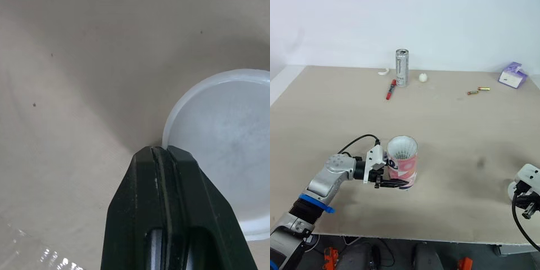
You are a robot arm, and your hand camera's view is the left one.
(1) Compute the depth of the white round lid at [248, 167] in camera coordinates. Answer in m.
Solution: 0.098
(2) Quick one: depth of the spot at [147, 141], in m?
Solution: 0.106
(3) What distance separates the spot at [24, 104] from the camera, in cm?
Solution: 10.2
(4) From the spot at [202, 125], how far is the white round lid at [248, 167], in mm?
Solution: 26
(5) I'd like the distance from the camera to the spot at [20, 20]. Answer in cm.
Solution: 9.5
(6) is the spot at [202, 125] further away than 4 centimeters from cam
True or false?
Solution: True.
